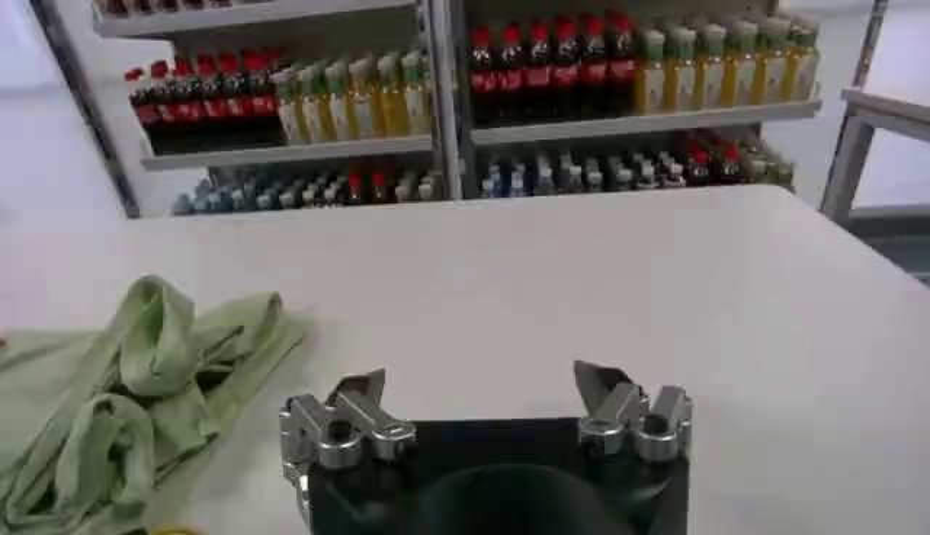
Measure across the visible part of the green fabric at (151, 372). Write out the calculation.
Real size ≈ 14.0 cm
Edge pixels: (151, 276), (151, 499)
Size in pixels = 499 - 276 = 223 px
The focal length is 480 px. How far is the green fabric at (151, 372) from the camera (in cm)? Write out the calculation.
Distance from the camera = focal length * real size / size in pixels = 480 * 14.0 / 223 = 30.1 cm
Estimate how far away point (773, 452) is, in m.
0.262
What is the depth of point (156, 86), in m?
1.326
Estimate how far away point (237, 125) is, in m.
1.366
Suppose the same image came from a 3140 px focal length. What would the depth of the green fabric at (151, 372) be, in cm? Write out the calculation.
Distance from the camera = focal length * real size / size in pixels = 3140 * 14.0 / 223 = 197.1 cm
